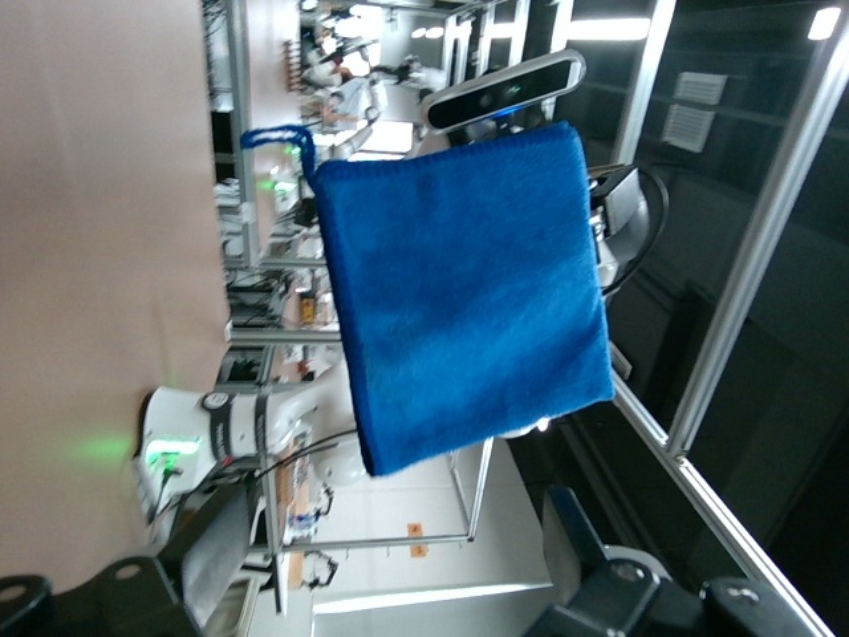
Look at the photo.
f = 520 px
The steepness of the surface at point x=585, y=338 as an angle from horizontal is 90°.
